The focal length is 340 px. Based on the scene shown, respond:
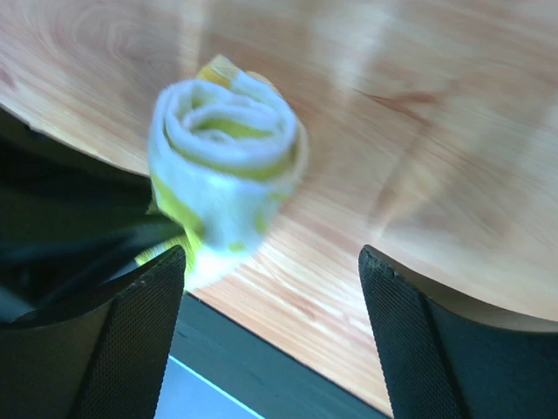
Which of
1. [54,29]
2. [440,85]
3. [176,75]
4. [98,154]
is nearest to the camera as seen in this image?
[440,85]

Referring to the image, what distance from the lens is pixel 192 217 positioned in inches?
5.04

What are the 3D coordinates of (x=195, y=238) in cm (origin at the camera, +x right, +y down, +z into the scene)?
(-3.3, 1.3, 14.0)

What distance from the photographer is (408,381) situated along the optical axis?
3.83 inches

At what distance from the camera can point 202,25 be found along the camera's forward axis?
0.143 metres

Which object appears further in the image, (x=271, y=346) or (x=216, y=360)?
(x=216, y=360)

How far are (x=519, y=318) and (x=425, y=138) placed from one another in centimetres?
7.5

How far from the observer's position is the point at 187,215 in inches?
5.09

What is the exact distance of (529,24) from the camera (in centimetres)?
9.7

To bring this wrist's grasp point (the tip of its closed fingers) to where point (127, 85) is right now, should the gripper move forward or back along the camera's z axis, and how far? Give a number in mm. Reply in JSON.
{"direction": "forward", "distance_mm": 32}

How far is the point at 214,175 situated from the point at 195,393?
0.349m

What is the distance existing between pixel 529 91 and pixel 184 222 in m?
0.127

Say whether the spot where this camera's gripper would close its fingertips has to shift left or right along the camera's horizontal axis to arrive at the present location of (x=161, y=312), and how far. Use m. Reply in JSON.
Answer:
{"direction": "left", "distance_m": 0.039}

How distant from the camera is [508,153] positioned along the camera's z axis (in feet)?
0.381

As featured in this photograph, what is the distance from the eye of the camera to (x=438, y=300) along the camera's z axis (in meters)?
0.085

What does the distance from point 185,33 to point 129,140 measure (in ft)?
0.272

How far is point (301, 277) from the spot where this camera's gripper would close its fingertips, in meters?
0.058

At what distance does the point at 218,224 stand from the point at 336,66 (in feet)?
0.245

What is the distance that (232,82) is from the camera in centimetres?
14.4

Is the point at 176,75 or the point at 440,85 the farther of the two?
the point at 176,75

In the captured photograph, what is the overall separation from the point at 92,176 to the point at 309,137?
9.2 cm

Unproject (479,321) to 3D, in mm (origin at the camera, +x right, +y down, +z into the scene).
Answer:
(41, 23, 67)

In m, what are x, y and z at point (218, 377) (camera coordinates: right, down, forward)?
(-0.055, 0.164, 0.324)

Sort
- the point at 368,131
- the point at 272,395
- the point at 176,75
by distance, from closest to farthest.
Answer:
1. the point at 368,131
2. the point at 176,75
3. the point at 272,395

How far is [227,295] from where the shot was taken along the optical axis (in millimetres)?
248

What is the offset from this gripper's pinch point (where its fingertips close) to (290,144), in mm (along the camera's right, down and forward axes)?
(7, -44, -23)

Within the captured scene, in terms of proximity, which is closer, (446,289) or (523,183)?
(446,289)
